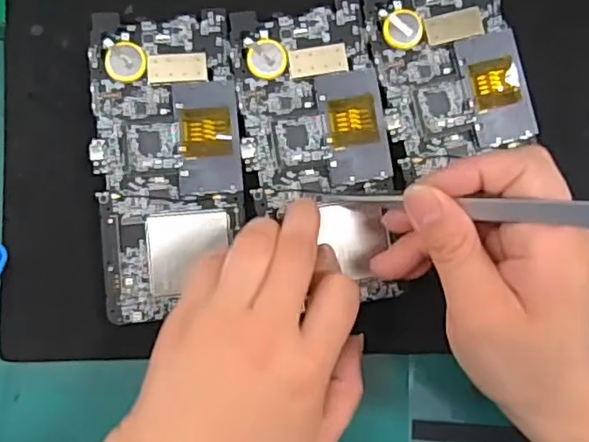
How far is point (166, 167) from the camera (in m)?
0.305
